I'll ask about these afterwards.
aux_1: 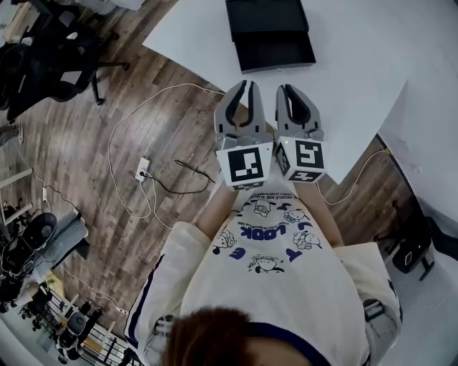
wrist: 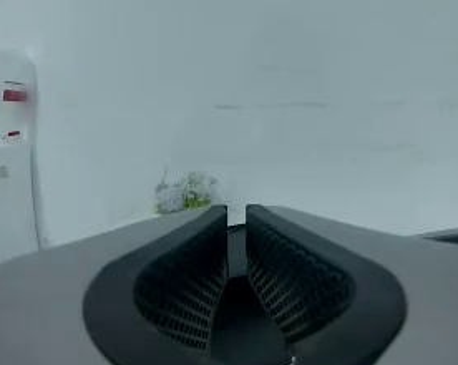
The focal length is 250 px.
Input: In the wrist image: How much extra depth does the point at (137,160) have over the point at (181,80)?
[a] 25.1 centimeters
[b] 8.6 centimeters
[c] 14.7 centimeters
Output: [c] 14.7 centimeters
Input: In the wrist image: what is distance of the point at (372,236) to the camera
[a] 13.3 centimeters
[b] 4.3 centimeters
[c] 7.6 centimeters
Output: [c] 7.6 centimeters
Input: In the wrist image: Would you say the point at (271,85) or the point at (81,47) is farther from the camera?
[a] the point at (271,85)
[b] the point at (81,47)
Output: [b] the point at (81,47)
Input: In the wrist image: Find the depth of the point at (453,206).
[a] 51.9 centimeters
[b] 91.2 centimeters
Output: [a] 51.9 centimeters
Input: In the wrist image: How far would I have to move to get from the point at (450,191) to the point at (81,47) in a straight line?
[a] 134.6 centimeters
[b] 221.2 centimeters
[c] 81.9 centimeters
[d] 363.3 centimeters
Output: [a] 134.6 centimeters
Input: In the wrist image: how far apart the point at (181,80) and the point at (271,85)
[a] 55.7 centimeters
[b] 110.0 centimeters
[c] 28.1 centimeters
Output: [c] 28.1 centimeters
